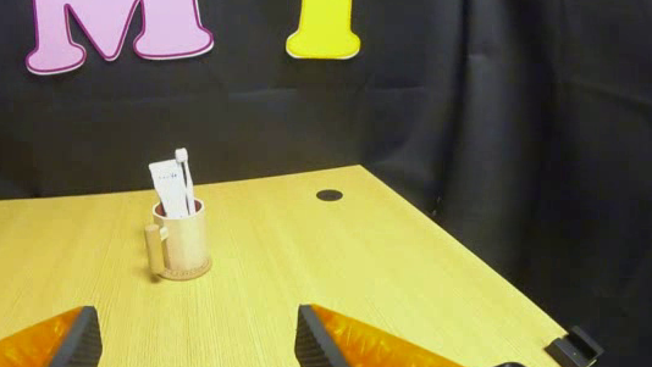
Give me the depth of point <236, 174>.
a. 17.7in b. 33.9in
b.
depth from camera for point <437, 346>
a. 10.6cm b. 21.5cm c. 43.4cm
c.
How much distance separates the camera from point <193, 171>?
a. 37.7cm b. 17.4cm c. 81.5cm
c.
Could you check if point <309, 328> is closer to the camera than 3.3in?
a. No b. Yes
a.
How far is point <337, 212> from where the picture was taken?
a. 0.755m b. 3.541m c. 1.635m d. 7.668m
a.
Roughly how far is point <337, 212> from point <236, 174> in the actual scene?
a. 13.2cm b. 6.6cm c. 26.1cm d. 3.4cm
c.
